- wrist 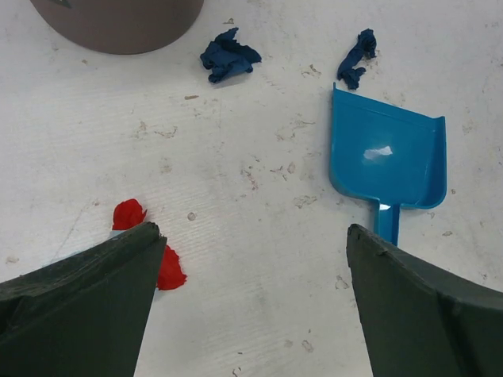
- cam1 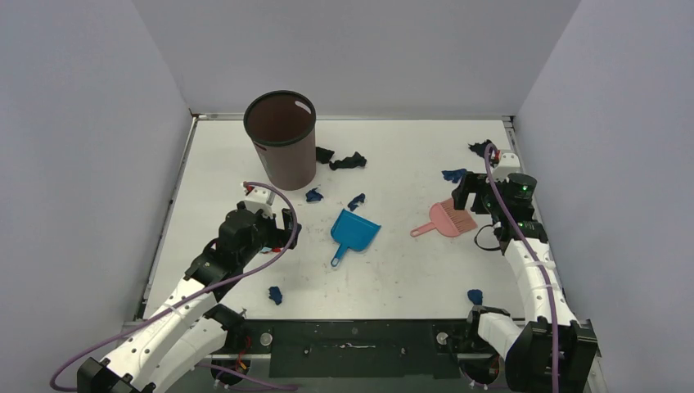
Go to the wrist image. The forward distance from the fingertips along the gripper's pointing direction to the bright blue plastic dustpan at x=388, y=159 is 16 cm.
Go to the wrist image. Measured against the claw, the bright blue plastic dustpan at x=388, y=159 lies right.
